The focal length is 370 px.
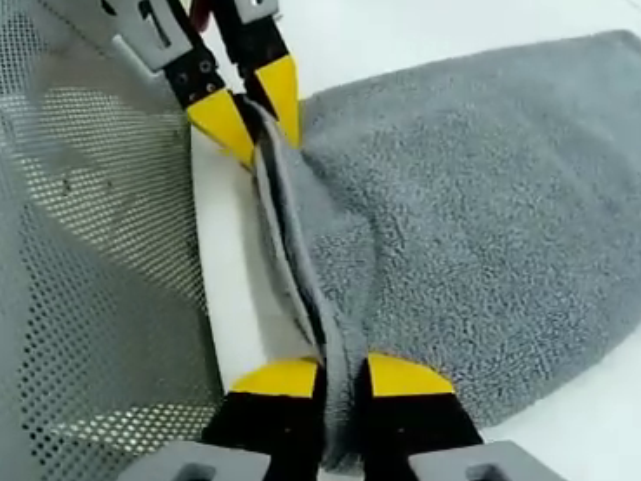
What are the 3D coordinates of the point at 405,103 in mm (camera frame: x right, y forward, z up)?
(48, 195, 77)

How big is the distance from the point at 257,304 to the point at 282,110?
0.310 ft

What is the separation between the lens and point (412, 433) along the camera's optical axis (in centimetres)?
7.1

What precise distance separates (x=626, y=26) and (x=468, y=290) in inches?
16.16

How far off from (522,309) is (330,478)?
99 millimetres

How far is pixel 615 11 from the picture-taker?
0.28 meters

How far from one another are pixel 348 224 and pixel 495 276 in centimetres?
6.6

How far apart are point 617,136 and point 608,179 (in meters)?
0.04

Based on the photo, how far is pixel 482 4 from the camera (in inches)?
11.16

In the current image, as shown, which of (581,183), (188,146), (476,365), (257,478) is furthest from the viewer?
(188,146)

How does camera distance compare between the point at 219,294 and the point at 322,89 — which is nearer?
the point at 219,294

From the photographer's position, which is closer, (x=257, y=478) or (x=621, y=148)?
(x=257, y=478)

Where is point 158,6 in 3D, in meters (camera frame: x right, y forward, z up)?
(-0.075, 0.130, 0.104)

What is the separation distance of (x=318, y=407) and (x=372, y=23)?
299mm

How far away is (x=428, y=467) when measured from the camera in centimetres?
5.8

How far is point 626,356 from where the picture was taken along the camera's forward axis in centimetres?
11.9

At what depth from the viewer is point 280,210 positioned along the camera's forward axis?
159mm

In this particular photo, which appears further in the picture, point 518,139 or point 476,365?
point 518,139

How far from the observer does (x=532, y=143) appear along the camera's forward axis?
0.552ft

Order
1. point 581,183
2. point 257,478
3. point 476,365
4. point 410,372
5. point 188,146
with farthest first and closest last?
point 188,146
point 581,183
point 476,365
point 410,372
point 257,478

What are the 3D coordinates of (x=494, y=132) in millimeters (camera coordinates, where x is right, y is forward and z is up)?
(92, 174, 55)

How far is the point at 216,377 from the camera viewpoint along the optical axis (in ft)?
0.50

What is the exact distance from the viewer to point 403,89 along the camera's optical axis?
7.94 inches
